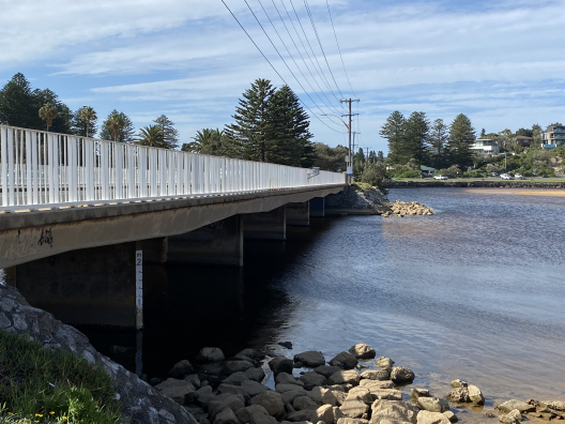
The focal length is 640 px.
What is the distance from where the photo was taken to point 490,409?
1061 centimetres

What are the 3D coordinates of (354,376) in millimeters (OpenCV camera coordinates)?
(1300, 2965, 11627)

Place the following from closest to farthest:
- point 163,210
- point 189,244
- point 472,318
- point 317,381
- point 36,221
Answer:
point 36,221 → point 317,381 → point 163,210 → point 472,318 → point 189,244

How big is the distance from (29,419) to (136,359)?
27.5 ft

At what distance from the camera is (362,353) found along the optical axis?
1362 centimetres

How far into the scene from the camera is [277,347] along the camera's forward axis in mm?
14456

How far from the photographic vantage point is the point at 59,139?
409 inches

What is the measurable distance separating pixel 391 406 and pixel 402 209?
54.0m

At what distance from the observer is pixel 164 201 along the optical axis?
46.2 ft

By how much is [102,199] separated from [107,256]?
3080 mm

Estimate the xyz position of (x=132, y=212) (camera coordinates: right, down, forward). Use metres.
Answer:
(-2.98, 0.01, 12.56)

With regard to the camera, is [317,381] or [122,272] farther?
[122,272]

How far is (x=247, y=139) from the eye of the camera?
78635 millimetres

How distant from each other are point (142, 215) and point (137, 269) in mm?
1784

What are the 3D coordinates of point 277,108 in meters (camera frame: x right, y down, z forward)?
(-0.61, -12.54, 77.81)

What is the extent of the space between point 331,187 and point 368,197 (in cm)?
1262

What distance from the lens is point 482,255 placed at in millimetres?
31860

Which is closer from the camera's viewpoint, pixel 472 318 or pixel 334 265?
pixel 472 318

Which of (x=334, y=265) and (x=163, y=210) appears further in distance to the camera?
(x=334, y=265)

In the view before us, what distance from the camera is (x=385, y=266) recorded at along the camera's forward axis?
1107 inches

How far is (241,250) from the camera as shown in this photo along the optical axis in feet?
85.6

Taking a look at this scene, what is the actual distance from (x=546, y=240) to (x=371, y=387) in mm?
31345

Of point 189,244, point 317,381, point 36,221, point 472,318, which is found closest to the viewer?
point 36,221
